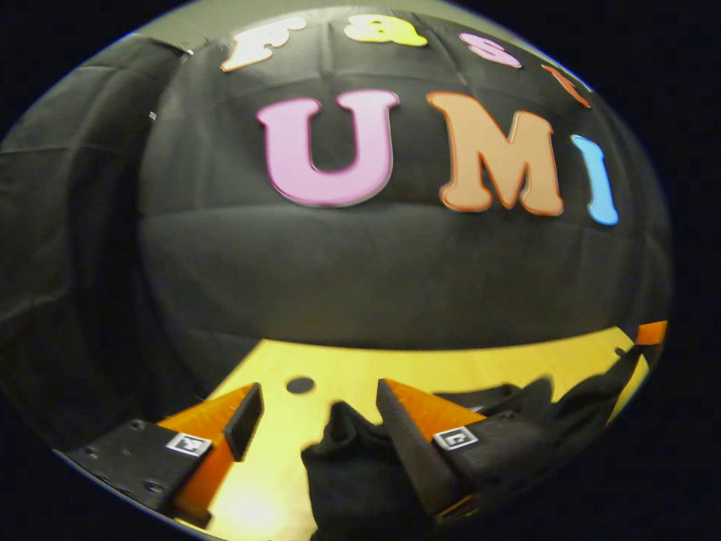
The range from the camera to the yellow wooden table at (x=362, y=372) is 428 mm.
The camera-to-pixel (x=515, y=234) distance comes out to 437 mm.
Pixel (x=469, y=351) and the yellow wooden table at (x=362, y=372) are 262 mm apart.
